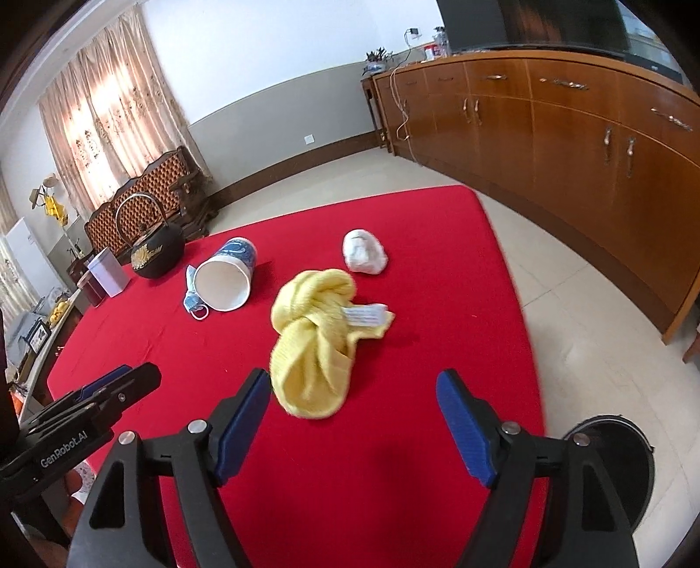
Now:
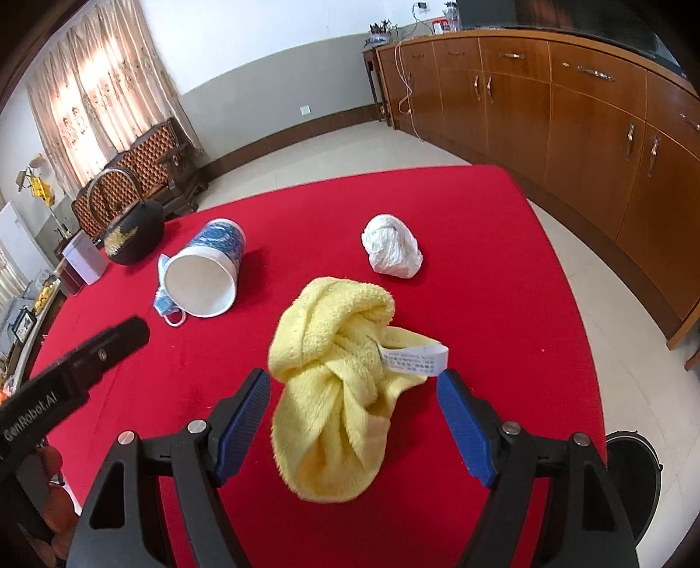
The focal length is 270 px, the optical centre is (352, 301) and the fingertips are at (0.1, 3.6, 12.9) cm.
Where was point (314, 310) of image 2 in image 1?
[300, 286]
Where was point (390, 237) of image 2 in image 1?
[359, 243]
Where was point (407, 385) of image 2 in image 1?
[363, 336]
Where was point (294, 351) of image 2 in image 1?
[286, 308]
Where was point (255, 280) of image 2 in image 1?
[264, 283]
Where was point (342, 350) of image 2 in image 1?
[317, 309]
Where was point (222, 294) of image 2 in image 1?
[239, 293]
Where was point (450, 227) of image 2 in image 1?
[412, 236]
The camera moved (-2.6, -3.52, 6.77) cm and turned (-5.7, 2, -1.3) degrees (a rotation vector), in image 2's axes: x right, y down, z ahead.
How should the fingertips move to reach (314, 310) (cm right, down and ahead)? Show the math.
In image 1: (300, 286)
Lens distortion: small
Corrected for the turn = (300, 286) rotated by (5.7, -2, 1.3) degrees = (290, 257)
Shift in y = 257 - 310 = -53 px
Pixels from centre = 257 - 301 = -44 px
Depth = (focal length × move down - pixels from centre × move ahead) / shift = (270 × (-3.52) - (-44) × 6.77) / (-53) = (-950.4 - (-297.88)) / (-53) = -652.52 / (-53) = 12.3 cm
Right of the camera = (x - centre x) × depth / focal length = (314 - 352) × 12.3 / 270 = -1.7 cm
Down from the camera = (y - centre y) × depth / focal length = (310 - 301) × 12.3 / 270 = 0.4 cm
From the fingertips = (right, down, depth) - fingertips = (-1.7, 0.4, 12.3) - (0.1, 3.6, 12.9) = (-1.8, -3.2, -0.6) cm
Would the fingertips close on that exact spot? no
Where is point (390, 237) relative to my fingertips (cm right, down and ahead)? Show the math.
In image 1: (359, 243)
Lens distortion: small
Corrected for the turn = (359, 243) rotated by (5.7, -2, 1.3) degrees = (351, 214)
Shift in x = 351 - 390 = -39 px
Pixels from centre = 351 - 352 = -1 px
Depth = (focal length × move right - pixels from centre × move ahead) / shift = (270 × (-2.6) - (-1) × 6.77) / (-39) = (-702 - (-6.77)) / (-39) = -695.23 / (-39) = 17.8 cm
Right of the camera = (x - centre x) × depth / focal length = (390 - 352) × 17.8 / 270 = 2.5 cm
Down from the camera = (y - centre y) × depth / focal length = (237 - 301) × 17.8 / 270 = -4.2 cm
From the fingertips = (right, down, depth) - fingertips = (2.5, -4.2, 17.8) - (0.1, 3.6, 12.9) = (2.4, -7.8, 4.9) cm
Would the fingertips close on that exact spot? no
